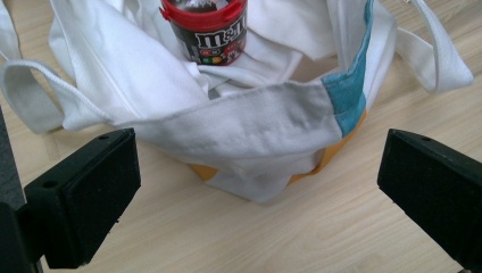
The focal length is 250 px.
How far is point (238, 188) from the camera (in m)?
0.20
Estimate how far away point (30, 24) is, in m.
0.25
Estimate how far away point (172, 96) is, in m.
0.16
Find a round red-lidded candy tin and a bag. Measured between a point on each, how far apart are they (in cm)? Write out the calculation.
Round red-lidded candy tin: at (208, 21), depth ≈ 16.8 cm
Bag: at (256, 125), depth ≈ 12.9 cm
Offset across the image ≈ 7.9 cm
Depth offset = 16.8 - 12.9 = 3.9 cm
Total distance = √(offset across the image² + depth offset²) = √(7.9² + 3.9²) = 8.8 cm
